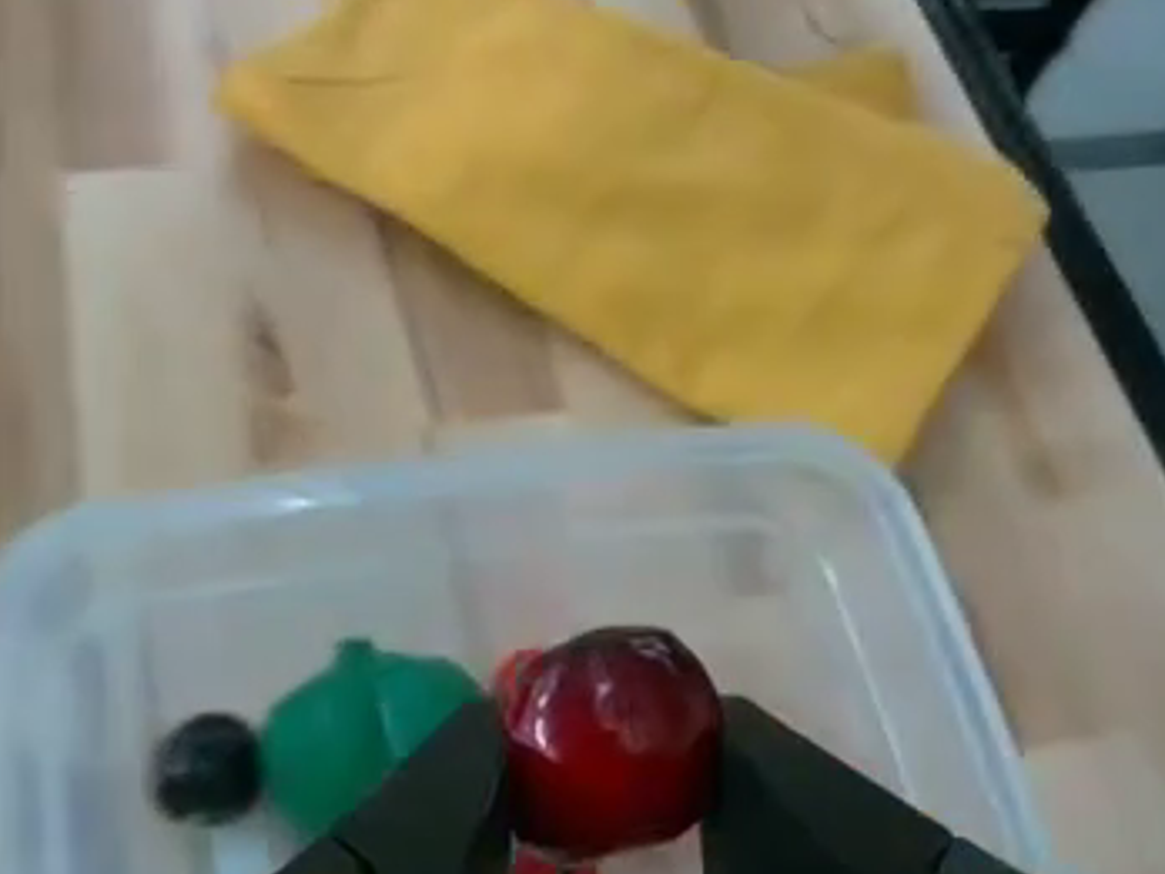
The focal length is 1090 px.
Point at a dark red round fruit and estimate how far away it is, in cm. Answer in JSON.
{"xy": [607, 704], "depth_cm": 9.3}
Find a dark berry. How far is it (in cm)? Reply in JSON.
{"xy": [205, 761], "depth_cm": 23.3}
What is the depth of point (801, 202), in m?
0.341
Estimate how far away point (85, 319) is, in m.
0.300
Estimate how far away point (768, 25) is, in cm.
39.6
